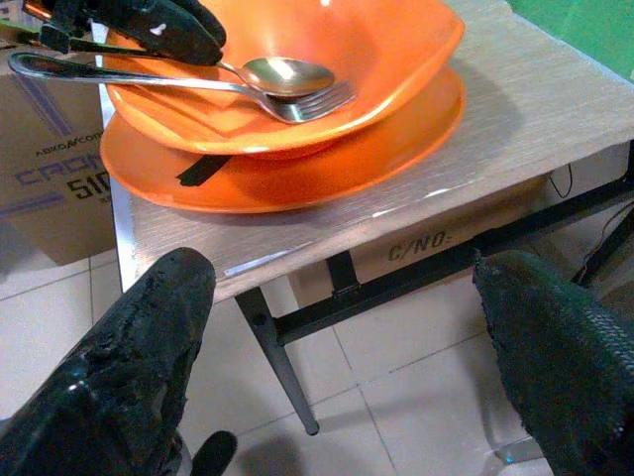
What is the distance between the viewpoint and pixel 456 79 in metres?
0.252

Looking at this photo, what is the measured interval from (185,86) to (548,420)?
0.230 metres

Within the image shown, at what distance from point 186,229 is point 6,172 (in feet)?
2.650

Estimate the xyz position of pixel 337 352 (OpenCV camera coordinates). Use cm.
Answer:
(4.0, 24.1, 81.5)

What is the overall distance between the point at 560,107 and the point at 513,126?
0.033 metres

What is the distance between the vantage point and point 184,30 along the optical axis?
9.25 inches

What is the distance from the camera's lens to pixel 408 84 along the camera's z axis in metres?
0.185

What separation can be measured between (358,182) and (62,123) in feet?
2.487

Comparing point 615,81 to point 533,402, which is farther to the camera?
point 615,81

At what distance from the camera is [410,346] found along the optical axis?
0.811m

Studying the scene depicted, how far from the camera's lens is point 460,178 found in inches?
8.45

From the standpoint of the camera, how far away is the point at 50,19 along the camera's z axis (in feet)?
0.664

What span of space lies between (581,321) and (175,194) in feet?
0.629

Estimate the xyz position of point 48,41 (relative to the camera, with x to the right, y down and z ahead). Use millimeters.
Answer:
(-136, -97, 200)

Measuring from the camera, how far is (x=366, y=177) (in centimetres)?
20.7

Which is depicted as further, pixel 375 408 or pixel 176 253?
pixel 375 408

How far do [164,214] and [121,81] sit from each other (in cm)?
7.2

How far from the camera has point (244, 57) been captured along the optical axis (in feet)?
0.888

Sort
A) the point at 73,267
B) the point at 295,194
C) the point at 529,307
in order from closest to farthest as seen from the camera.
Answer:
the point at 529,307, the point at 295,194, the point at 73,267

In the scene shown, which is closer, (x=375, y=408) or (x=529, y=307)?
(x=529, y=307)

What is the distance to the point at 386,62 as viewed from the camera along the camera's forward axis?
0.727 feet

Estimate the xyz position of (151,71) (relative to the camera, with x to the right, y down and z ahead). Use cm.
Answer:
(-10.1, -9.8, 24.1)

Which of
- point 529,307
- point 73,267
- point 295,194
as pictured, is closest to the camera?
point 529,307
